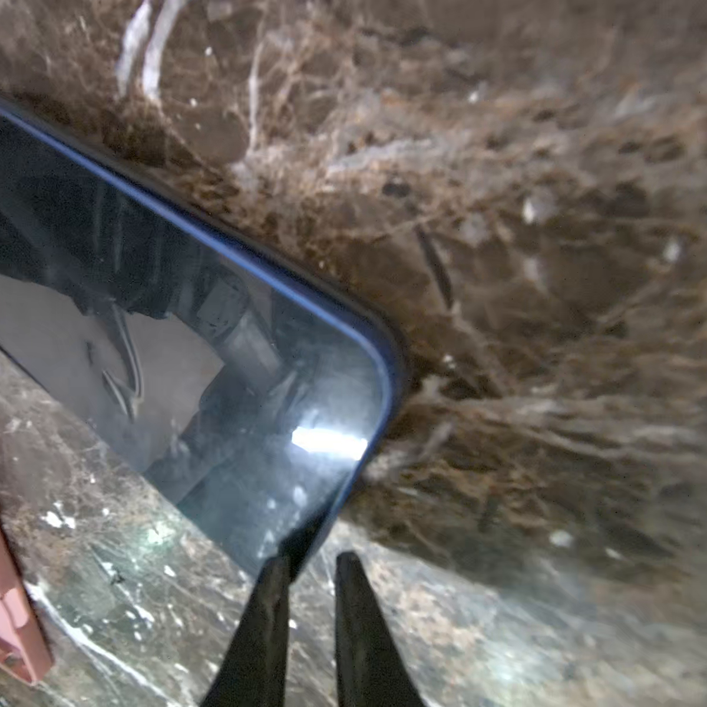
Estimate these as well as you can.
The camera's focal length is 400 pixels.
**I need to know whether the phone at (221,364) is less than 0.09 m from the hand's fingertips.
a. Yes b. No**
a.

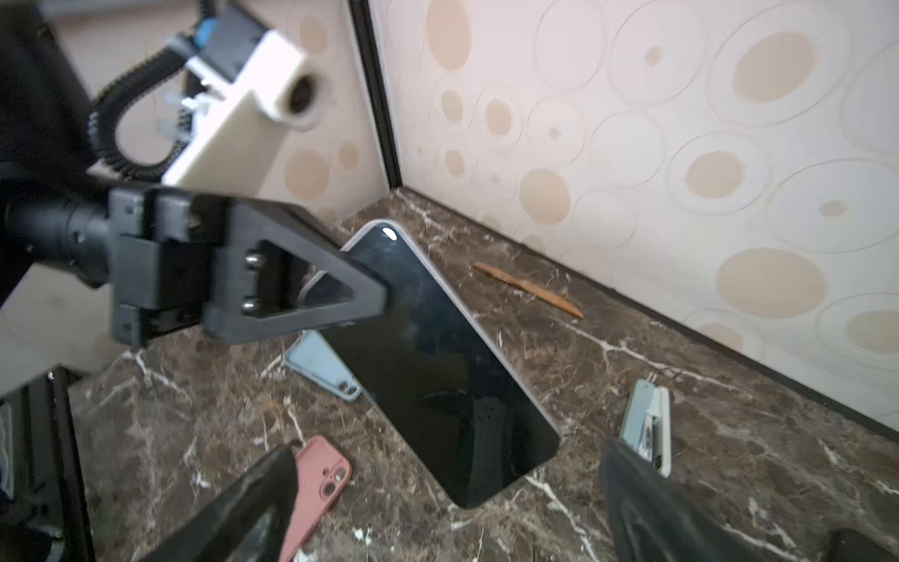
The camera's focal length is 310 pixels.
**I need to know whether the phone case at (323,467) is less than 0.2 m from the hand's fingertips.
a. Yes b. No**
b.

